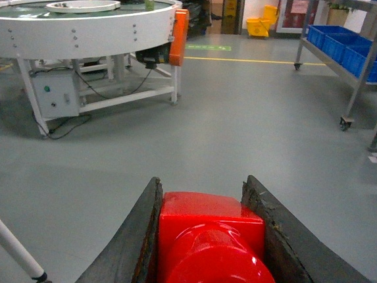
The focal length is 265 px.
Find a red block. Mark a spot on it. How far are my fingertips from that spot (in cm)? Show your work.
Where the fingertips would meet: at (200, 191), depth ≈ 10.1 cm
Red block: at (210, 231), depth ≈ 7.3 cm
Forward = object depth - fingertip depth = 7.3 - 10.1 = -2.8 cm
Right of the fingertips ≈ 0.0 cm
Down from the fingertips ≈ 0.5 cm
Straight-line distance = √(forward² + right² + down²) = √((-2.8)² + 0.0² + 0.5²) = 2.8 cm
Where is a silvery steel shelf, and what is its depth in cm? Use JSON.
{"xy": [361, 75], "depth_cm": 188.0}
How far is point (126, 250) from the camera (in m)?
0.064
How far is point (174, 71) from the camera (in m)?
2.301
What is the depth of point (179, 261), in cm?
6.5
